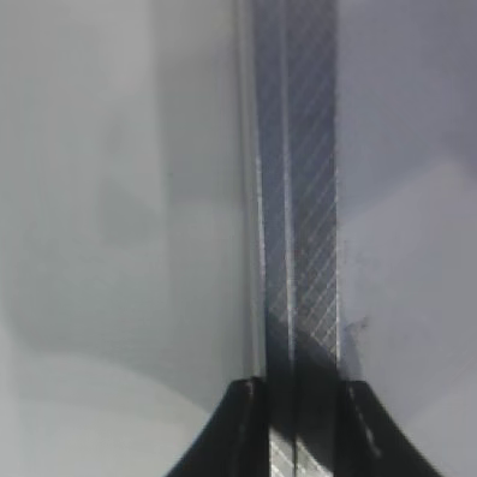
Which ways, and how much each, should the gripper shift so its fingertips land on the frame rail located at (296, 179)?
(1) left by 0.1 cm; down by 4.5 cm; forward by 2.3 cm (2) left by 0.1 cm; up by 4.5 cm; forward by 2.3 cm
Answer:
2
